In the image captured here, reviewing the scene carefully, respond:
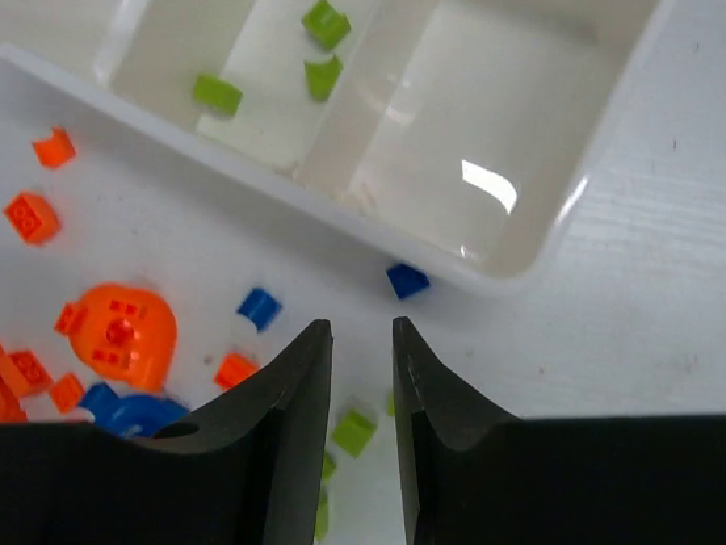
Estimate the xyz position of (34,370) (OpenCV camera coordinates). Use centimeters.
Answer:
(-17.4, 5.2, 27.9)

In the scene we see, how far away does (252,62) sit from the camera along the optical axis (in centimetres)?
26.0

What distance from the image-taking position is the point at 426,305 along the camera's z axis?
0.243 meters

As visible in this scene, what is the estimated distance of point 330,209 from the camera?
0.156 m

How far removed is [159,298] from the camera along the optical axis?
269 mm

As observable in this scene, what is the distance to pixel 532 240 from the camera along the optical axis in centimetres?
15.7

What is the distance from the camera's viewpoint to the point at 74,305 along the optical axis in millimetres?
262

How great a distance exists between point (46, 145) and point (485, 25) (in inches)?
9.29

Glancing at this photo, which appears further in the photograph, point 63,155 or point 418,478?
point 63,155

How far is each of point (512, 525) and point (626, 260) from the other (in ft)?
0.723

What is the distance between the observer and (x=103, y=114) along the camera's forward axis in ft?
0.923

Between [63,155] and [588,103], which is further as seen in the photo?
[63,155]

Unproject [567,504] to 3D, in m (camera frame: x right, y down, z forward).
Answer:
(0.012, 0.014, 0.031)

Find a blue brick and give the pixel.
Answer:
[407, 280]

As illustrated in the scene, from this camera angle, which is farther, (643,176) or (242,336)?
(242,336)

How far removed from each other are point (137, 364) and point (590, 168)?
0.219 m

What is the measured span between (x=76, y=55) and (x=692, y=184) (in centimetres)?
31.1

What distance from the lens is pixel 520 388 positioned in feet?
0.766
